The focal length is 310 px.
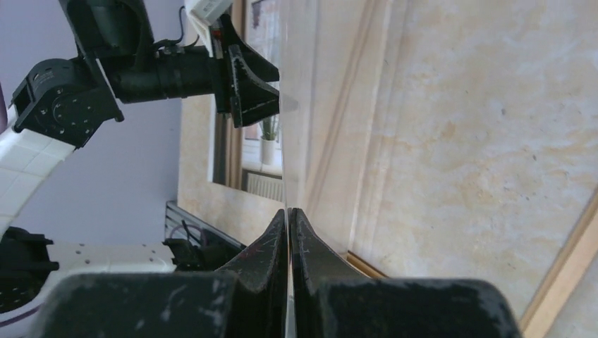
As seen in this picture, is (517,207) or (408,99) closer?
(517,207)

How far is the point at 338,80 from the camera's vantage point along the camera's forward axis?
0.464 meters

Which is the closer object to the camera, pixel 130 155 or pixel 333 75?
pixel 333 75

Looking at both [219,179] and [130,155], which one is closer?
[219,179]

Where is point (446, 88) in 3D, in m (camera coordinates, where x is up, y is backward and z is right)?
(0.098, -0.359, 0.175)

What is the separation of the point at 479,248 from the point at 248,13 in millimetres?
563

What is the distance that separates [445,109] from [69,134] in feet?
1.362

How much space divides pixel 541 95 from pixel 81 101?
0.456 m

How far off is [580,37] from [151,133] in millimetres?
845

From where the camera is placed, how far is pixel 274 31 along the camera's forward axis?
1.797 feet

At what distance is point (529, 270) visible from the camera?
0.311 m

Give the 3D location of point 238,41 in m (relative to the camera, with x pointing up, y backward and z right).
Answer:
(0.166, -0.390, -0.079)

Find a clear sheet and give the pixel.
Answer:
[285,155]

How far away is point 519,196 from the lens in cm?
31.5

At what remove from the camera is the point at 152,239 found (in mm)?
883

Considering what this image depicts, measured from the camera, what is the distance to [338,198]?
467 millimetres

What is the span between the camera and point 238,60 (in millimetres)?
314

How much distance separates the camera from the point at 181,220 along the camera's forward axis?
830 millimetres
